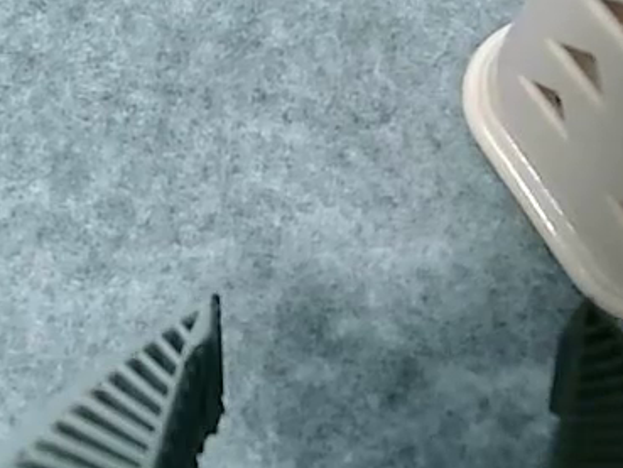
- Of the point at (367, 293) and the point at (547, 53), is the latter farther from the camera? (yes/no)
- No.
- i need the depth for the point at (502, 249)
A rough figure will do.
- ~0.14 m.
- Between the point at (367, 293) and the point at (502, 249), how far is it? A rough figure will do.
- ~0.03 m.
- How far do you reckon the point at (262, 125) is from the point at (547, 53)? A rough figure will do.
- ~0.06 m.
